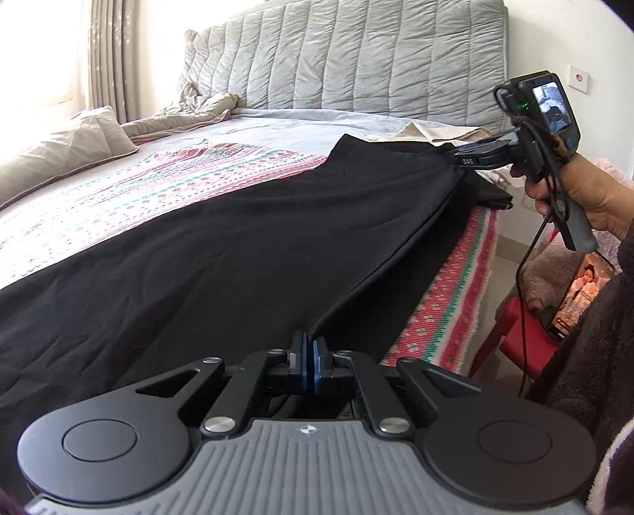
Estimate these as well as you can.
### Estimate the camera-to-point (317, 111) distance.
roughly 104.5 centimetres

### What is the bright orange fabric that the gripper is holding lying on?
The fabric held by the gripper is black, not orange, and it lies on the bed.

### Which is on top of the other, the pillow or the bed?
The pillow is on the bed.

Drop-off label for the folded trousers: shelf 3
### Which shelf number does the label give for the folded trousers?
The label gives shelf 3.

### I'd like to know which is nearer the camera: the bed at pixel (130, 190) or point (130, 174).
the bed at pixel (130, 190)

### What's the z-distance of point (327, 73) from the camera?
roughly 98.2 centimetres

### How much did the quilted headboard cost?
Can't tell from the photo.

